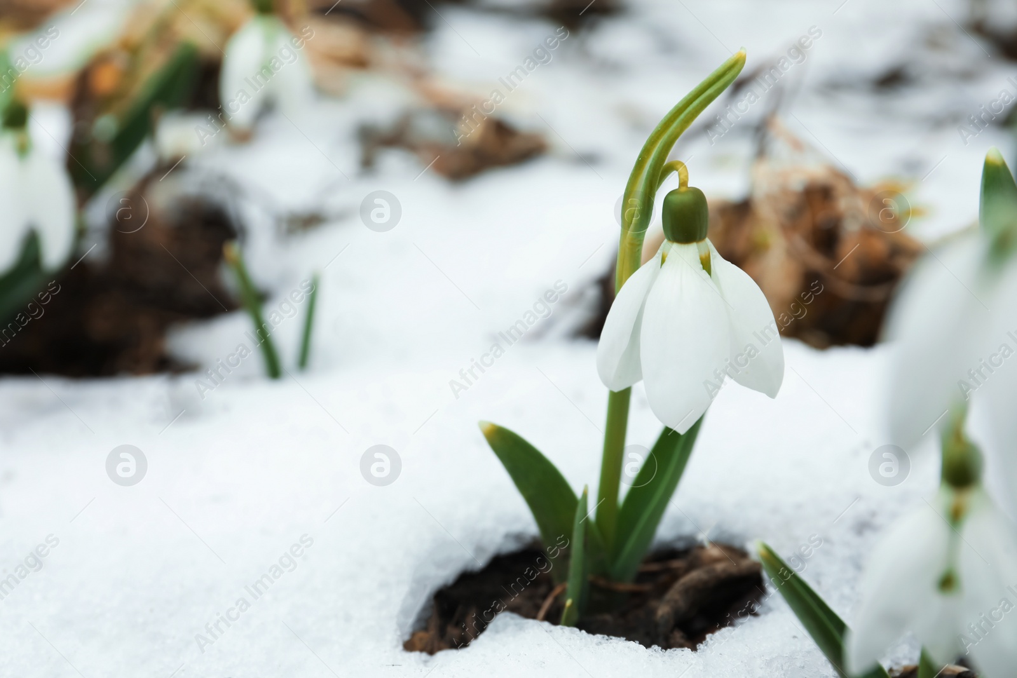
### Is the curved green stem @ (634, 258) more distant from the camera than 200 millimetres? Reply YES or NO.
NO

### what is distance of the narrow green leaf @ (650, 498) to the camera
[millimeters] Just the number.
154

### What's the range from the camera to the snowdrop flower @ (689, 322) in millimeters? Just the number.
120

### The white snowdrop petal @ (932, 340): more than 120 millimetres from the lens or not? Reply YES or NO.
NO

